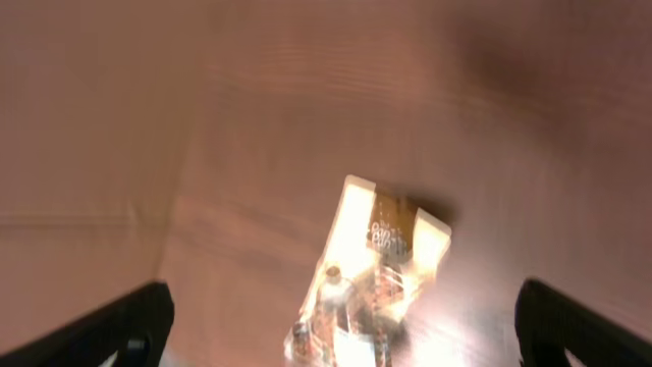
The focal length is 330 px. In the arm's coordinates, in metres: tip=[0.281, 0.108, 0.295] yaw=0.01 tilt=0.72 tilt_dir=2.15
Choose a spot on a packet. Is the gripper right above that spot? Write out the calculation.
Packet: at (388, 243)
Going straight down, the gripper lands at: (436, 251)
Offset right in the picture ≈ -0.057 m
Offset up in the picture ≈ 0.005 m
Picture right, in the arm's axes = (cos(yaw), sin(yaw)) = (cos(0.01), sin(0.01)) = (1.000, 0.010)
Picture up, in the arm's axes = (-sin(yaw), cos(yaw)) = (-0.010, 1.000)
Move = offset right · picture right + offset up · picture up = -0.057 · (1.000, 0.010) + 0.005 · (-0.010, 1.000) = (-0.057, 0.004) m
Target = tip + move = (0.281, 0.108) + (-0.057, 0.004) = (0.224, 0.112) m
Length of the move = √((-0.057)² + 0.004²) = 0.057 m
Lined up (within 0.02 m)? 0.057 ≥ 0.02, so no
